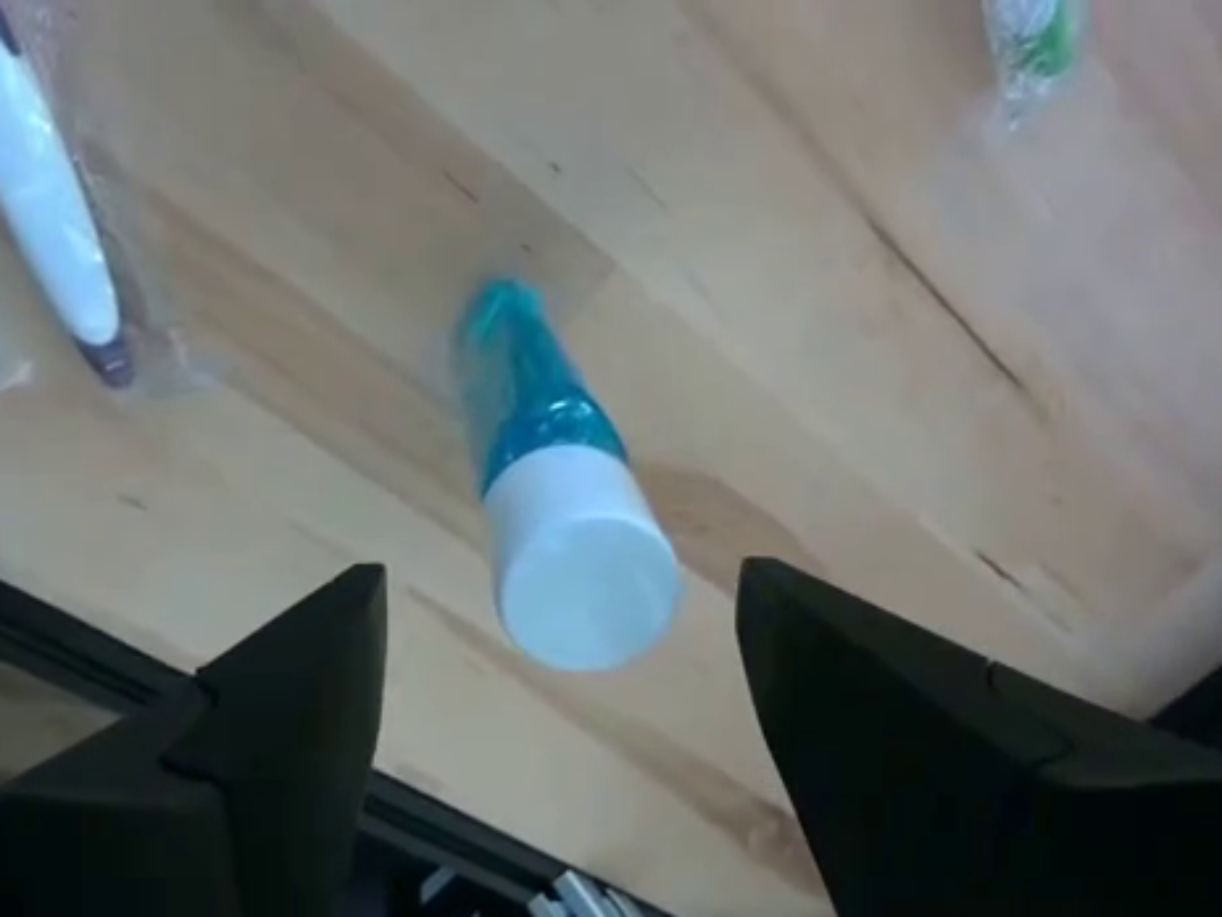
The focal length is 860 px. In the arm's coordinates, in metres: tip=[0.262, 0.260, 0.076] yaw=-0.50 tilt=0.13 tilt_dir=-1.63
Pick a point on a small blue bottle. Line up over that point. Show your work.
Small blue bottle: at (543, 494)
Spot straight below the gripper: (581, 603)
Offset right in the image: about -0.005 m
Offset up in the image: about 0.013 m
Image right, in the arm's axes = (cos(yaw), sin(yaw)) = (cos(-0.50), sin(-0.50)) = (0.878, -0.479)
Image up, in the arm's axes = (-sin(yaw), cos(yaw)) = (0.479, 0.878)
Move = offset right * image right + offset up * image up = -0.005 * (0.878, -0.479) + 0.013 * (0.479, 0.878) = (0.002, 0.014) m
New position = tip + move = (0.262, 0.260) + (0.002, 0.014) = (0.264, 0.274) m
Distance to move = sqrt(0.002^2 + 0.014^2) = 0.014 m
Lined up before moving (within 0.02 m)? 0.014 < 0.02, so yes
